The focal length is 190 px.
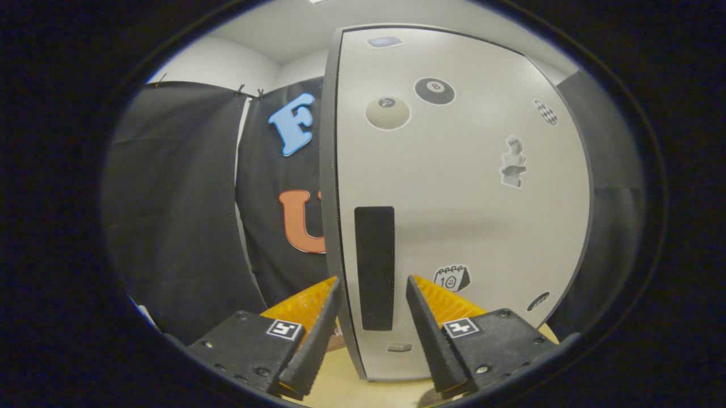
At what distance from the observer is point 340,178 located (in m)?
0.186

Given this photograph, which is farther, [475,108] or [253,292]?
[253,292]

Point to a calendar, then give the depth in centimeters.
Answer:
(452, 278), 17.2 centimeters

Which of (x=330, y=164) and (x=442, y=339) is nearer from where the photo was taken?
(x=442, y=339)

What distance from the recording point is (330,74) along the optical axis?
180 millimetres

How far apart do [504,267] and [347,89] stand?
0.301 meters

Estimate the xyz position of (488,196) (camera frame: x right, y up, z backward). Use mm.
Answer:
(119, 17, -158)

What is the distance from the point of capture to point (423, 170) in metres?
0.169

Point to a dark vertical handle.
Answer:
[374, 266]

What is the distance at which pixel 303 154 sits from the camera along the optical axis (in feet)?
2.703

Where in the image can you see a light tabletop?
(340, 385)

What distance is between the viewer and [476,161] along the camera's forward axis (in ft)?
0.514

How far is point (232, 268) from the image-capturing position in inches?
32.88

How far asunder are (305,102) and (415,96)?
3.002 feet

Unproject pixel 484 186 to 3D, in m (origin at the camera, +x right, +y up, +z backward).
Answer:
(0.115, 0.028, -0.157)

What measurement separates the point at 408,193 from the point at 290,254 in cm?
87.0

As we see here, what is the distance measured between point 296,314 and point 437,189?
0.163 metres

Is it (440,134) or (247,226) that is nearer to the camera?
(440,134)

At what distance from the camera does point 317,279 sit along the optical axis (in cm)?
83.4

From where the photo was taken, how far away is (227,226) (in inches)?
33.38

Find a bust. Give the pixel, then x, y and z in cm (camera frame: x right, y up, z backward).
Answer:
(513, 162), at (15.4, 5.9, -14.6)
